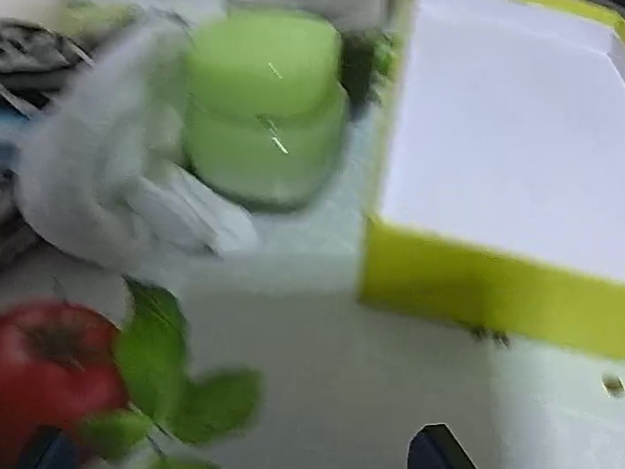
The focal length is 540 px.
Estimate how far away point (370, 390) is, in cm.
14.8
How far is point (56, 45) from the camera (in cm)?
18.4
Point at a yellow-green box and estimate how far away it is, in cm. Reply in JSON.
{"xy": [546, 154], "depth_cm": 21.3}
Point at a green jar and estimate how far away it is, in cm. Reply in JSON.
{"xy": [267, 102], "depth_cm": 15.7}
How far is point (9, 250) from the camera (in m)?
0.178
